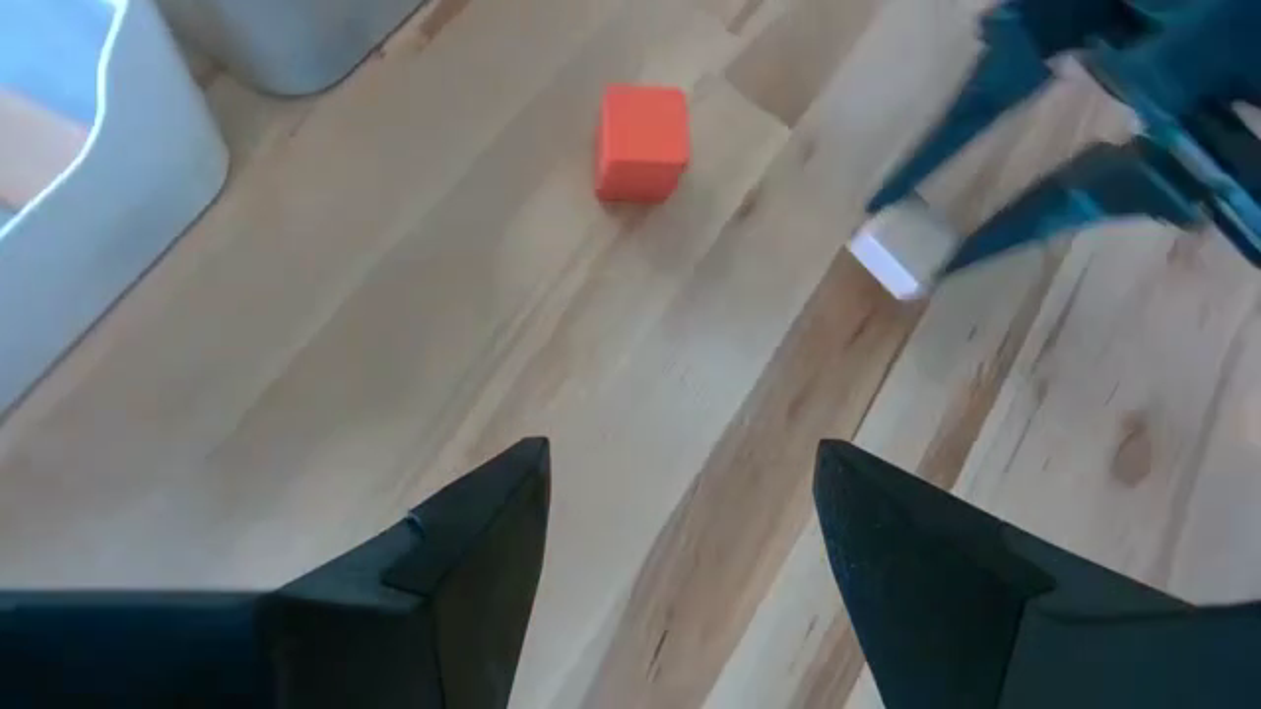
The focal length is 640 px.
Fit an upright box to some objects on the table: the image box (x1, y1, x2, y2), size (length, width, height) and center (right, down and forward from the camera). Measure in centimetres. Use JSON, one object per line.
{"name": "red cube", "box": [597, 85, 690, 203], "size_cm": [3.3, 3.1, 3.2], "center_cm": [0.2, -7.5, 23.8]}

